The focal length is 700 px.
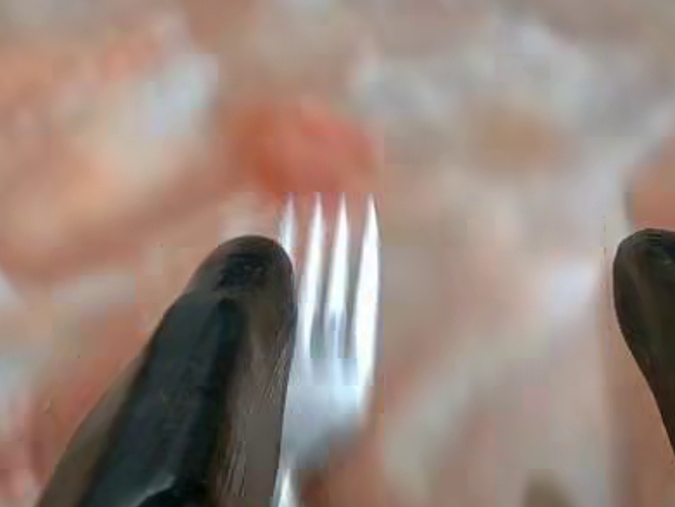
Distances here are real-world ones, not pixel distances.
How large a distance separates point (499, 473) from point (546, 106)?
0.372 ft

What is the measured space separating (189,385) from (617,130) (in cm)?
16.1

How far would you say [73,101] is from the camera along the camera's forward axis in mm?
212

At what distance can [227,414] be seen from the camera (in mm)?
64

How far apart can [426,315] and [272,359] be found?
0.231 ft

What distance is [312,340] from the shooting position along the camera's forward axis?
145mm

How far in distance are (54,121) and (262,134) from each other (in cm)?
6.1

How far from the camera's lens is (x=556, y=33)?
224 millimetres

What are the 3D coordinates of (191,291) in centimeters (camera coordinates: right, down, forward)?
(-1.7, 0.4, 8.3)

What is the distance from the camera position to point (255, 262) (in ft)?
0.29

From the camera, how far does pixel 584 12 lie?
0.23 meters

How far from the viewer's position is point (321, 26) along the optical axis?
23.3 cm

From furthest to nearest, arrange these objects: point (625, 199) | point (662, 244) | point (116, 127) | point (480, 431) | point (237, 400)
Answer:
point (116, 127), point (625, 199), point (480, 431), point (662, 244), point (237, 400)

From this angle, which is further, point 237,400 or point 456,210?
point 456,210

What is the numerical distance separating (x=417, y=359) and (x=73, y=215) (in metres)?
0.10

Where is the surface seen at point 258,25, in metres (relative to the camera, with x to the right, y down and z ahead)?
(-0.026, -0.077, 0.236)

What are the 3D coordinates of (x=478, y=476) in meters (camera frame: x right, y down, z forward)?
(0.025, 0.040, 0.126)

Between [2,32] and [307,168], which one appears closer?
[307,168]

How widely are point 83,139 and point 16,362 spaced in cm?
7.3

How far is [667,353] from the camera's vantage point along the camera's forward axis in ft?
0.28

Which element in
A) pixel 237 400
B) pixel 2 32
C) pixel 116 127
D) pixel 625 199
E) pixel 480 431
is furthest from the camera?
pixel 2 32

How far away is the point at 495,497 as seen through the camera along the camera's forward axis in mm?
123

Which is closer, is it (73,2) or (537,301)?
(537,301)
